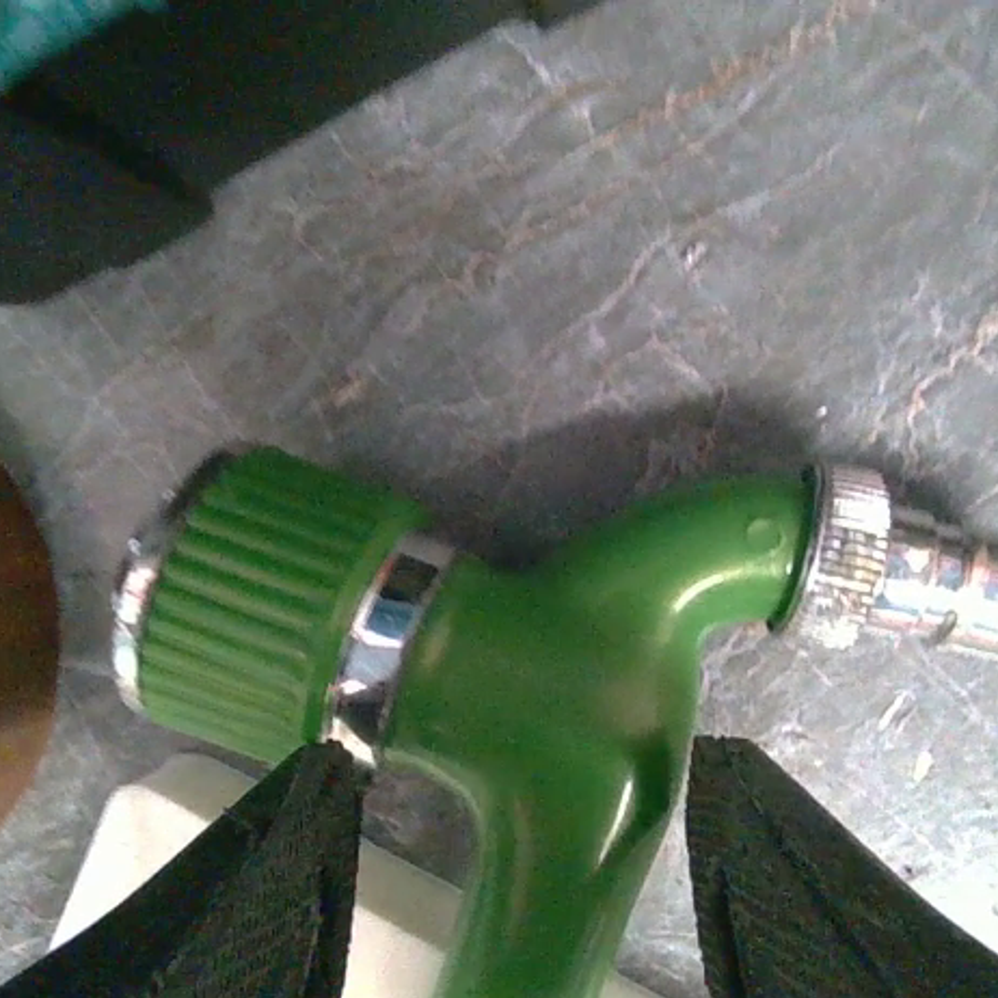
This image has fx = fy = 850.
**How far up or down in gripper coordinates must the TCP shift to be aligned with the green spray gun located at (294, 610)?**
0.8 inches up

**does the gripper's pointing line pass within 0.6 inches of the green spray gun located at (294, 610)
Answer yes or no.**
No

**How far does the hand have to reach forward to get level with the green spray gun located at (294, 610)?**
Around 0.4 inches

